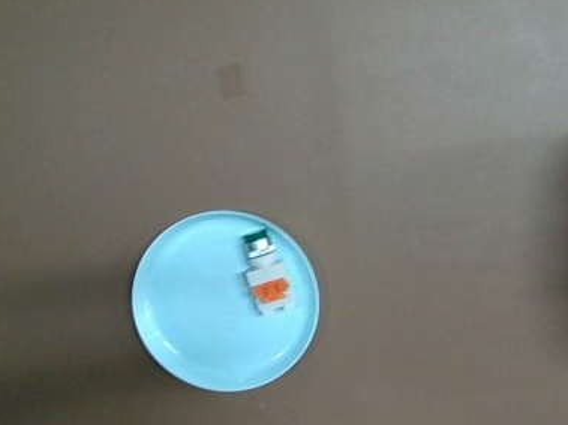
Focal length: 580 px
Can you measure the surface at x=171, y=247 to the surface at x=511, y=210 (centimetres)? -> 33.8
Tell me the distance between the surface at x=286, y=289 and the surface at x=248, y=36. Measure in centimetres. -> 24.0
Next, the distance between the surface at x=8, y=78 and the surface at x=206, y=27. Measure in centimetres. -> 19.5
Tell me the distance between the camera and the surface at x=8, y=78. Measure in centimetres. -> 57.4
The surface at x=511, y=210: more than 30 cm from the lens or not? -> Yes
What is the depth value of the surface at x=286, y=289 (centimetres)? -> 55.3
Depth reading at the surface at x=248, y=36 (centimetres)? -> 55.9
